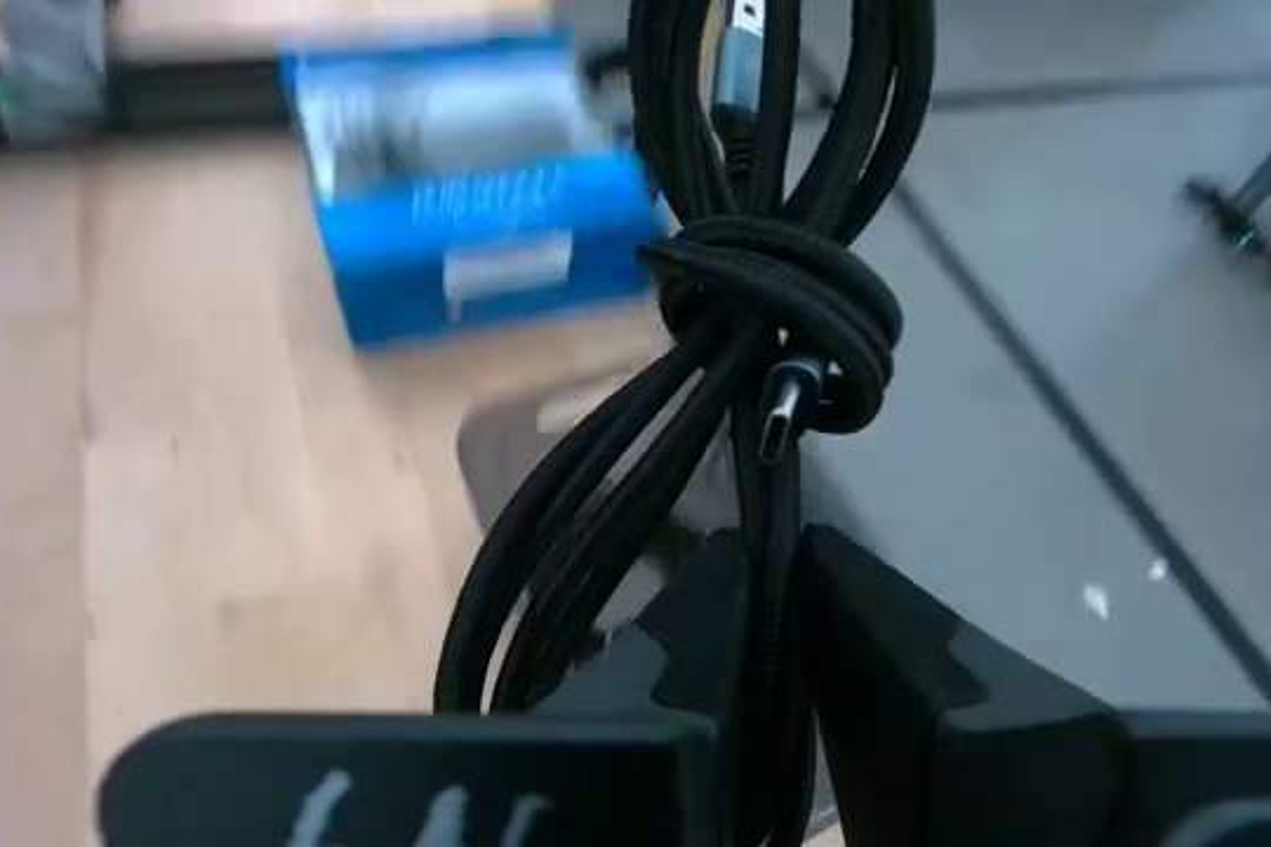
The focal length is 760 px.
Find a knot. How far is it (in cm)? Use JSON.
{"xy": [742, 267], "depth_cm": 9.6}
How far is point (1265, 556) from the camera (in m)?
1.573
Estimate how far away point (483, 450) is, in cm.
30.2
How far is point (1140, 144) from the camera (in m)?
2.406
